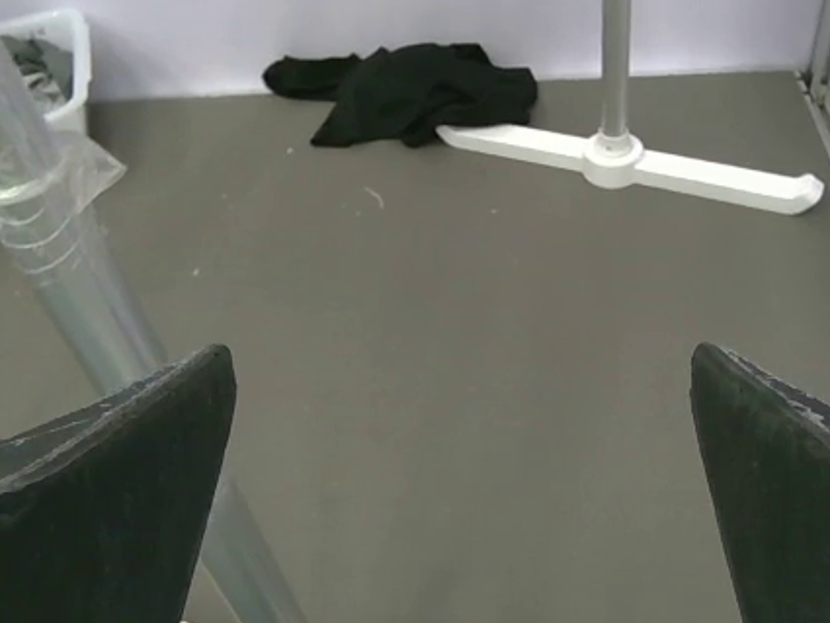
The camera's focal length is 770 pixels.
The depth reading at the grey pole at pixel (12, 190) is 7.0 inches.
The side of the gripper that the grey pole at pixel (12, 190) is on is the left.
